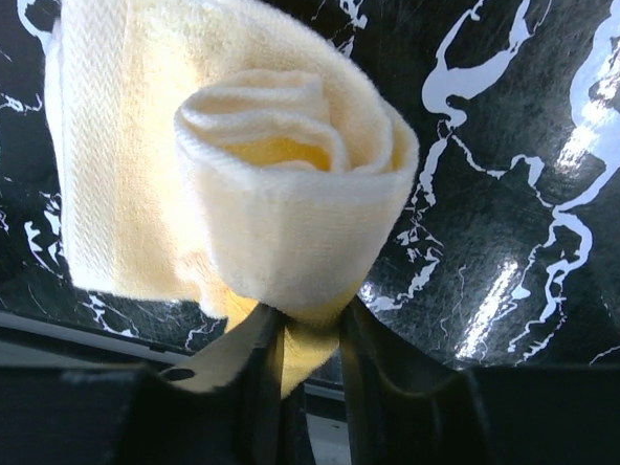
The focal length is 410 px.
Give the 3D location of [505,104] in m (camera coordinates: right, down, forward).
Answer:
(0.057, -0.038, 0.120)

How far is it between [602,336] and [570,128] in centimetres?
10.3

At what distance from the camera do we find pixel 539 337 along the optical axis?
17.9cm

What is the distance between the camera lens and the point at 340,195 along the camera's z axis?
99 millimetres

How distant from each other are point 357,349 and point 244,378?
32 mm

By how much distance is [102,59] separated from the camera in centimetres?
11.6

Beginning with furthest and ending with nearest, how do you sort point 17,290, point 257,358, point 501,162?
1. point 17,290
2. point 501,162
3. point 257,358

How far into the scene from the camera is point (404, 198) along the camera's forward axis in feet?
0.370

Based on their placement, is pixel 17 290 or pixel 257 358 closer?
pixel 257 358

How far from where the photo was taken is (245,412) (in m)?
0.057

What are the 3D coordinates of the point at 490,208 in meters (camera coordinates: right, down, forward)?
(0.064, -0.008, 0.143)

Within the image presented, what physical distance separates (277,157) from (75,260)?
0.091 meters

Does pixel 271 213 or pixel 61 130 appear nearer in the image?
pixel 271 213

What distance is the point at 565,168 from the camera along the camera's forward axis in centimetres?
12.8

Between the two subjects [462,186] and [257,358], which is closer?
[257,358]

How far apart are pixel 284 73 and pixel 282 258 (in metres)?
0.050

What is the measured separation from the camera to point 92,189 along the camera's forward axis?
0.136m

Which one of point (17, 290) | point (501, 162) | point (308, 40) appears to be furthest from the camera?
point (17, 290)

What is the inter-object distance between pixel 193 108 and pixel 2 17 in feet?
0.280

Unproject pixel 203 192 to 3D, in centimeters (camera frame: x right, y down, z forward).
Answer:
(-2.8, -1.1, 10.8)

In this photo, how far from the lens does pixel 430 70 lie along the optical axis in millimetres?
119

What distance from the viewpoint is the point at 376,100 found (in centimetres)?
10.9
